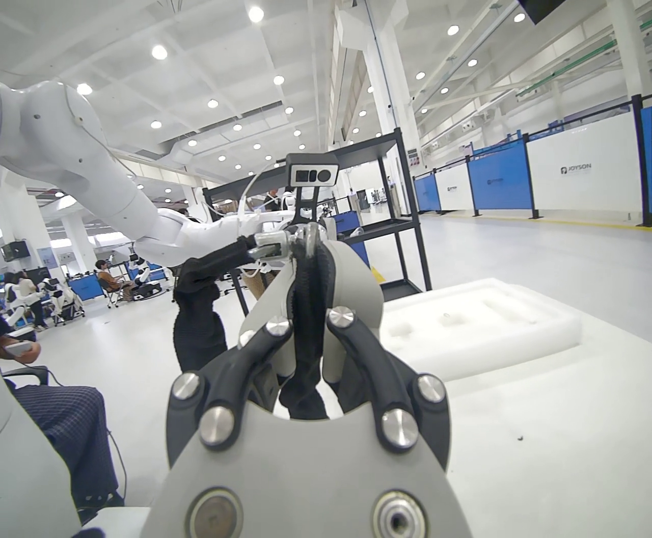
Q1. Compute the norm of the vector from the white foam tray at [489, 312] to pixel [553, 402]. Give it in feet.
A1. 0.6 feet.

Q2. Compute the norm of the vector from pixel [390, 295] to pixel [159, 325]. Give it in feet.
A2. 9.1 feet.

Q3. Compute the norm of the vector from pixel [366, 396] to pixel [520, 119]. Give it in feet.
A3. 21.6 feet.

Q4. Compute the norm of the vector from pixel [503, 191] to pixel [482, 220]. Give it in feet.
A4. 1.8 feet.

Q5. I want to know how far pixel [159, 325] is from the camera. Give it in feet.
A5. 9.4 feet.

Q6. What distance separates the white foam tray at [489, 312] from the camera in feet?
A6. 1.3 feet.

